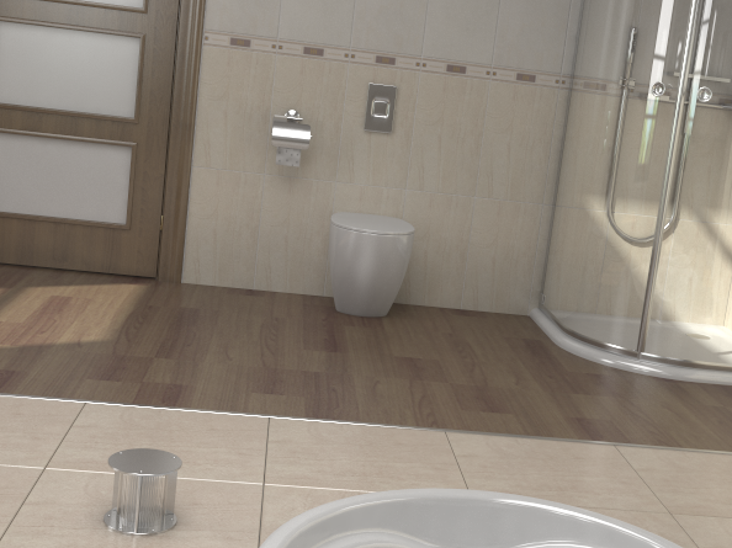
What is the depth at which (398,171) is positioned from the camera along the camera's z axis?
4.68 m

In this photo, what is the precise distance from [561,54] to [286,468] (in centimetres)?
260

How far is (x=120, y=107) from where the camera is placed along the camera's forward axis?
4591 millimetres

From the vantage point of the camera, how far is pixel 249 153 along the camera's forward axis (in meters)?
4.63

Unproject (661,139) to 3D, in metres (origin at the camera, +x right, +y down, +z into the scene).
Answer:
(1.08, -0.49, 3.93)

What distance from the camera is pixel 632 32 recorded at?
13.1 ft

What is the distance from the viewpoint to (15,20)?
14.7 feet

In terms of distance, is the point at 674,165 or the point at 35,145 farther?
the point at 35,145

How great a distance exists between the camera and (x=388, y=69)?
4.59 meters

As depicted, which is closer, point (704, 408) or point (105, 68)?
point (704, 408)

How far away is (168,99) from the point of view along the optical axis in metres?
4.58

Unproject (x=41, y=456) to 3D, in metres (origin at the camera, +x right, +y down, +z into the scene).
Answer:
(-0.76, 0.43, 2.62)

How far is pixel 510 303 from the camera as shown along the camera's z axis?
482 cm

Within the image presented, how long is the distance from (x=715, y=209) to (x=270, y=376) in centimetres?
172

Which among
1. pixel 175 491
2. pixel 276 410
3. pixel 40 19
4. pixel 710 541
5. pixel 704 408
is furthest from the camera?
pixel 40 19

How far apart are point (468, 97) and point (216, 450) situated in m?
2.35

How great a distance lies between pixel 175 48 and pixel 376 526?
105 inches

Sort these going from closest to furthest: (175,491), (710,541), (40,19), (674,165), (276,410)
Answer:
(175,491), (710,541), (276,410), (674,165), (40,19)

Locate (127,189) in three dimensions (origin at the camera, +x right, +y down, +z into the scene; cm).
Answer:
(-100, -36, 466)

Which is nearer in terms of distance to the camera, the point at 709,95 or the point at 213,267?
the point at 709,95

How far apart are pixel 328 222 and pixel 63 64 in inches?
49.8

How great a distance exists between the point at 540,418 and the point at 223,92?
205cm

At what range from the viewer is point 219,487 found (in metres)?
2.55
